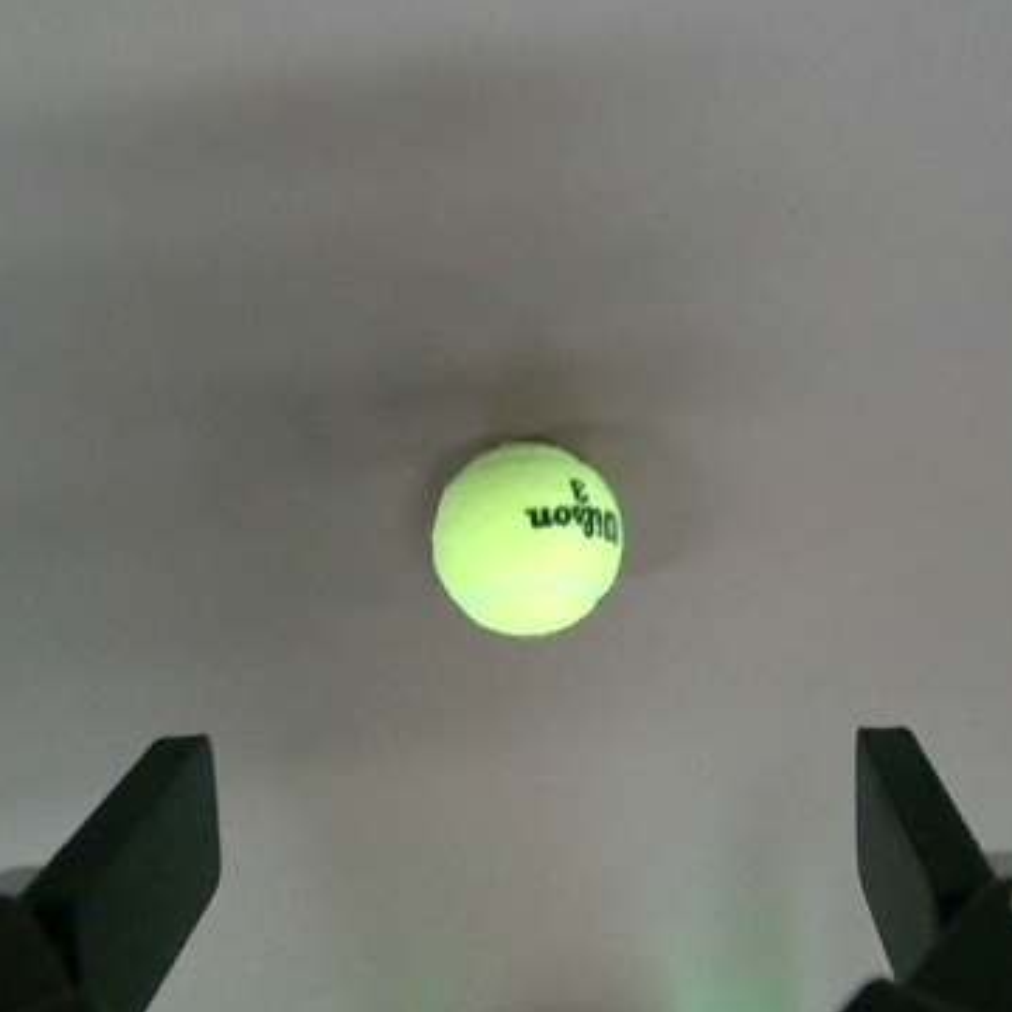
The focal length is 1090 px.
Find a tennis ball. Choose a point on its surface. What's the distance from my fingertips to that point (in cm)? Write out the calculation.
Where the fingertips would meet: at (537, 749), depth ≈ 16.4 cm
Tennis ball: at (529, 538), depth ≈ 35.5 cm
Ahead = object depth − fingertip depth = 35.5 − 16.4 = 19.1 cm
Right of the fingertips ≈ -1.5 cm
Down from the fingertips ≈ 0.0 cm
Straight-line distance = √(ahead² + right² + down²) = √(19.1² + (-1.5)² + 0.0²) = 19.2 cm
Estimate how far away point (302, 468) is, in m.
0.409
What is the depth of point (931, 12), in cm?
35.5
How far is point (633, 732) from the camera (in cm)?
45.8
